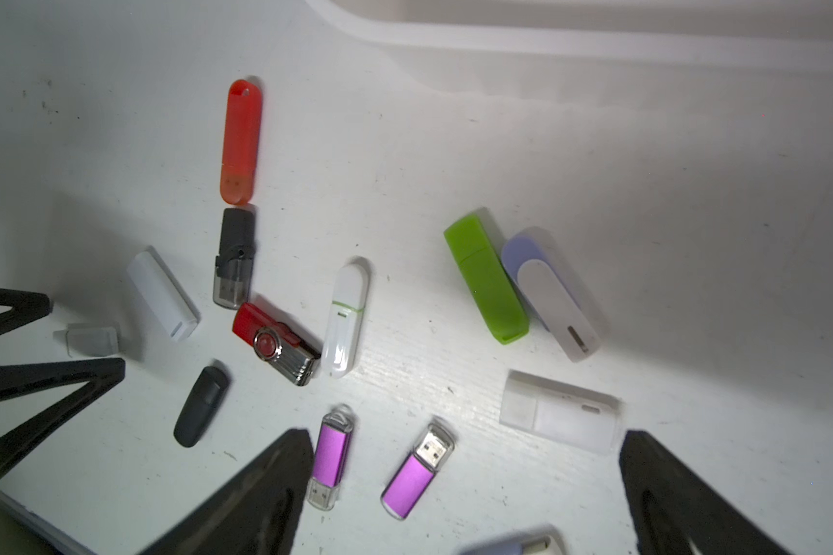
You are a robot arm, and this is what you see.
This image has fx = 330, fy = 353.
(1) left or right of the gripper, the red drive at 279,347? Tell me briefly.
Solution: I'm going with left.
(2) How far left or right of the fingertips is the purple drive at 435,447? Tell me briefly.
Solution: That's 1.1 centimeters to the left.
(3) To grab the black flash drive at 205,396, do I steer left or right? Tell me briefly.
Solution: Confirmed: left.
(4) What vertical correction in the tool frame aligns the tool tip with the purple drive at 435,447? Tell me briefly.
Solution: Move 6.3 centimeters down.
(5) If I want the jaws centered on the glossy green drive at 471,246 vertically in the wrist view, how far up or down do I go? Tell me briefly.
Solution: That's 2.7 centimeters up, gripper frame.
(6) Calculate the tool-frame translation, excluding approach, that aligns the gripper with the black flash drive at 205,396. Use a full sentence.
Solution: Move the gripper 14.9 centimeters to the left and 6.4 centimeters down.
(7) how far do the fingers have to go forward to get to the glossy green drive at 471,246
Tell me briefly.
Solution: About 7.5 centimeters, forward only.
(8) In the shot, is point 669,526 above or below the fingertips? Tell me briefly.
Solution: Point 669,526 appears below the fingertips in the shot.
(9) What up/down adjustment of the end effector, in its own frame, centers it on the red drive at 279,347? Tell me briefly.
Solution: The gripper should go 2.9 centimeters down.
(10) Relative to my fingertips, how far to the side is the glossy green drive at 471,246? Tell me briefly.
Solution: 0.6 centimeters to the right, approximately.
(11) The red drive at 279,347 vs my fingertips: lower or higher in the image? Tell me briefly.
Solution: The red drive at 279,347 is higher in the image.
